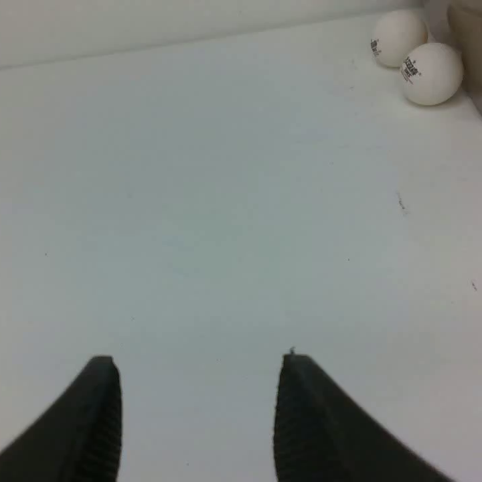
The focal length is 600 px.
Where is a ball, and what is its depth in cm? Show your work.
Position in the image: (432, 67)
Edges: (428, 44), (435, 103)
Span in the image = √((435 - 428)² + (103 - 44)²) = 59 px
Actual span ≈ 4.0 cm
Depth = focal length × actual span / span in the image = 600 × 4.0 / 59 = 40.7 cm
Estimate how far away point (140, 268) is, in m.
0.340
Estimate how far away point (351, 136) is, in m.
0.412
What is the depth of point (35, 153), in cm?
45.1
